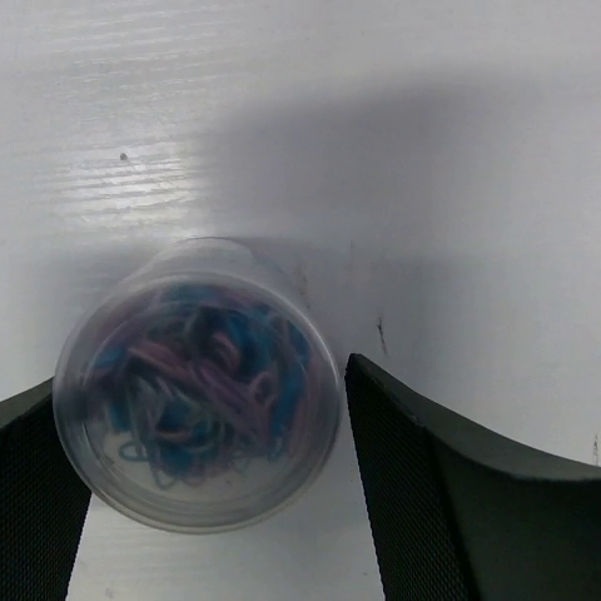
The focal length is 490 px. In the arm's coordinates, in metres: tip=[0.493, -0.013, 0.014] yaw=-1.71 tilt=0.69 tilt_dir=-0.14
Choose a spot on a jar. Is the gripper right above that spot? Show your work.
Jar: at (197, 382)
Where the gripper would land: (229, 361)
Gap right in the picture: about -0.004 m
Gap up in the picture: about 0.010 m (measured parallel to the ground, though from here the point appears below the landing spot)
Picture right, in the arm's axes = (cos(yaw), sin(yaw)) = (cos(-1.71), sin(-1.71)) = (-0.139, -0.990)
Picture up, in the arm's axes = (-sin(yaw), cos(yaw)) = (0.990, -0.139)
Move = gap right * picture right + gap up * picture up = -0.004 * (-0.139, -0.990) + 0.010 * (0.990, -0.139) = (0.010, 0.003) m
Goal = tip + move = (0.493, -0.013) + (0.010, 0.003) = (0.503, -0.010) m
Length of the move = sqrt(0.010^2 + 0.003^2) = 0.010 m
Lined up (within 0.02 m)? 0.010 < 0.02, so yes
